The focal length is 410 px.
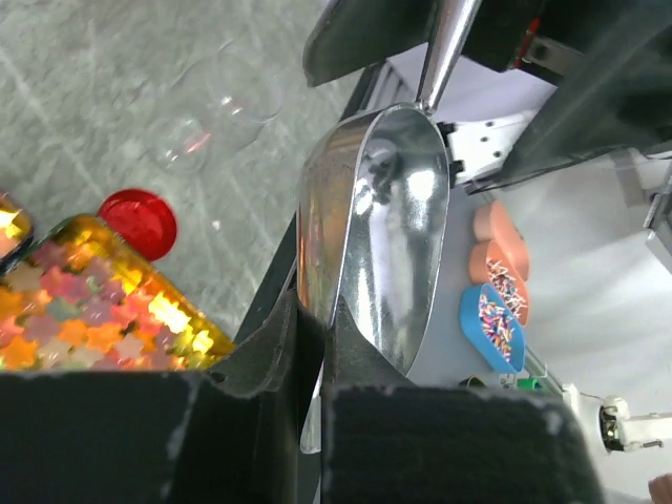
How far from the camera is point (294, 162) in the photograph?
0.508m

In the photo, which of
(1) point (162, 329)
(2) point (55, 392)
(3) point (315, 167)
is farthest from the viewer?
(1) point (162, 329)

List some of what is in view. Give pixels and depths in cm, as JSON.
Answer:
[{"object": "metal scoop", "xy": [394, 242], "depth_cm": 15.8}]

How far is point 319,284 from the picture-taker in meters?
0.113

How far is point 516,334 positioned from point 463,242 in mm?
202

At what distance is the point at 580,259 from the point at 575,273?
0.196 feet

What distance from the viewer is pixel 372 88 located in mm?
674

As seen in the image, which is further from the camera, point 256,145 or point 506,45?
point 256,145

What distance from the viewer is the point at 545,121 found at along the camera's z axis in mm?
109

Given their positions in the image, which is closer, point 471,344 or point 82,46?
point 82,46

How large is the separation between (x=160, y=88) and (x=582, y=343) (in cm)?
147.9

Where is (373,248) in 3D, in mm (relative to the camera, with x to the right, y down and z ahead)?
(15, -2, 156)

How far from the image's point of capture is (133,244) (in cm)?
33.7

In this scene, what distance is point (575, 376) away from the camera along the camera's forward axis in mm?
1528

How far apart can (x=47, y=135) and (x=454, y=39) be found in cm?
32.3

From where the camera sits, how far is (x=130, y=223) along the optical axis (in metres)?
0.340

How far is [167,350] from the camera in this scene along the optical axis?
336 mm

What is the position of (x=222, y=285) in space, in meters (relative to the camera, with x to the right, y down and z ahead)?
(-0.109, 0.029, 0.399)
